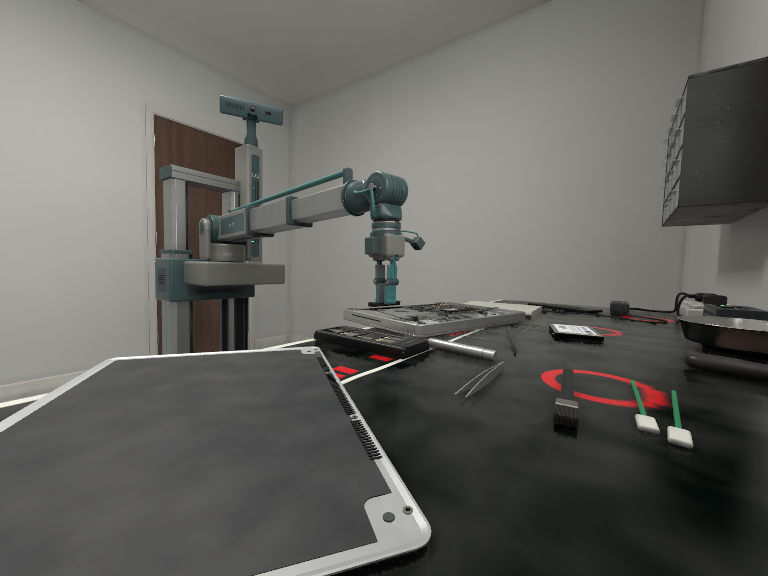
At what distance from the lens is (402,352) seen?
15.25 inches

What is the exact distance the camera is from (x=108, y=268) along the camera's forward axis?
7.655 ft

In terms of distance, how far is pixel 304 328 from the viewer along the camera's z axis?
3.514 metres

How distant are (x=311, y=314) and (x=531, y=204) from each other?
232.0cm

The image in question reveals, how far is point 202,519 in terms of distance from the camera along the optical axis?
0.440 ft

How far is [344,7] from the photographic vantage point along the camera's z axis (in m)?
2.129

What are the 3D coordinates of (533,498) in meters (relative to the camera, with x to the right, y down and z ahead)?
(0.072, 0.101, 0.157)

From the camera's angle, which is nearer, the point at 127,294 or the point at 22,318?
the point at 22,318

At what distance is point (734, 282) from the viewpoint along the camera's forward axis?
3.040 ft

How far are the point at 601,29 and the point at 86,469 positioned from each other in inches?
107.64

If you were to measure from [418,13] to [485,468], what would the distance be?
276.6cm

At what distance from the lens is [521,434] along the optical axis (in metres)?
0.217

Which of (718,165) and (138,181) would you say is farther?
(138,181)

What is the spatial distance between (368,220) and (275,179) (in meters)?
1.205

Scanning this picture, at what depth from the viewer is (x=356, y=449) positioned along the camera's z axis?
188 millimetres

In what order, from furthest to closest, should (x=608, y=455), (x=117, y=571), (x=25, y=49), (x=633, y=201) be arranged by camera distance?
(x=25, y=49) → (x=633, y=201) → (x=608, y=455) → (x=117, y=571)

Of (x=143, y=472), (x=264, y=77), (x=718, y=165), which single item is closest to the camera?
(x=143, y=472)

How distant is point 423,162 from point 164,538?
273.4 cm

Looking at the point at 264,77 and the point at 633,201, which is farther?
the point at 264,77

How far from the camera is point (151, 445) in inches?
7.36

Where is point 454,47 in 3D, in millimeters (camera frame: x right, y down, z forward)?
(522, -1781, 2413)

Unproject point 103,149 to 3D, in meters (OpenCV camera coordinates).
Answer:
(-1.957, -0.966, 2.274)

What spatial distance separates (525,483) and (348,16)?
9.277 feet
